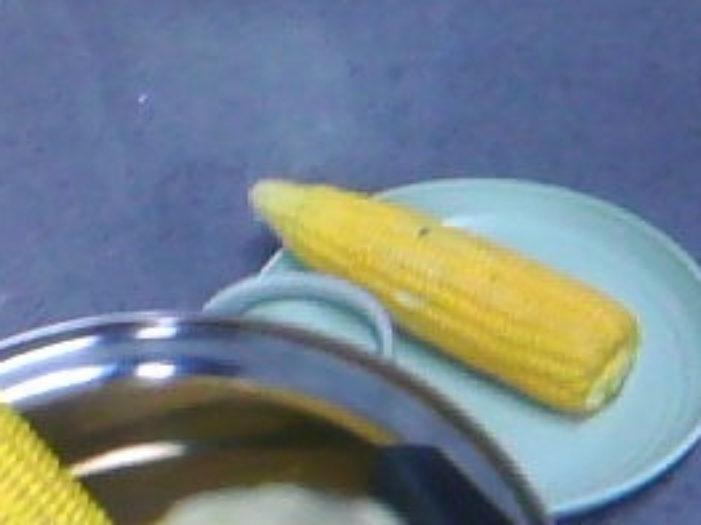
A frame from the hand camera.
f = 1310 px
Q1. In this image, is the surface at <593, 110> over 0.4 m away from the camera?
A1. yes

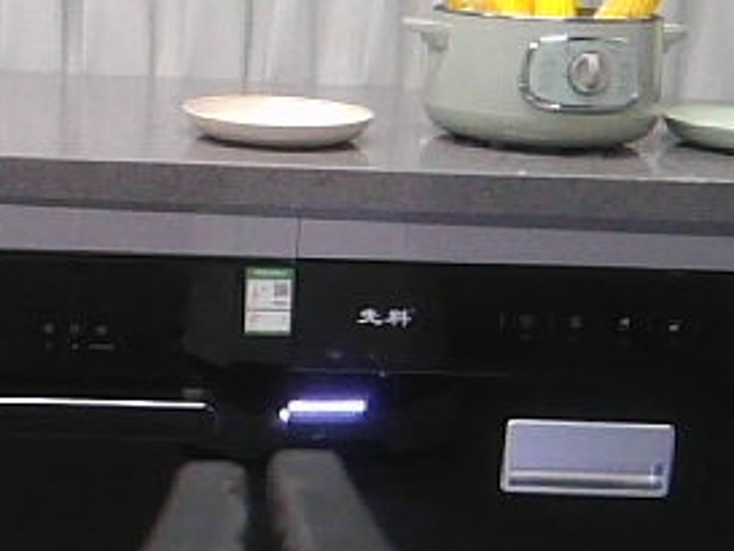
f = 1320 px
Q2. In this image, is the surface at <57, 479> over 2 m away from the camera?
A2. no

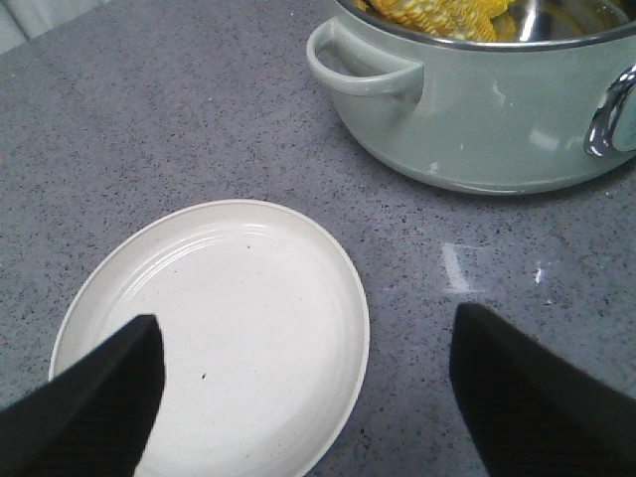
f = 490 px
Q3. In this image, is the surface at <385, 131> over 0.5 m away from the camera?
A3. no

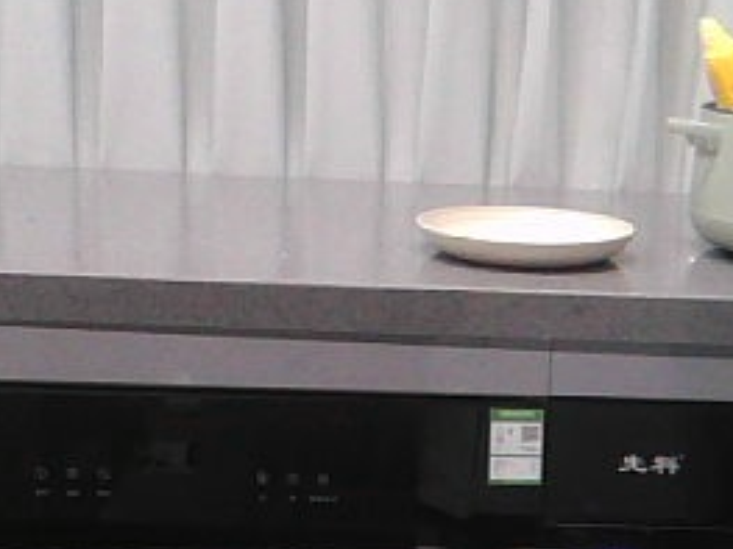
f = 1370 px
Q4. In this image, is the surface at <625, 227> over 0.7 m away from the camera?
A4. yes

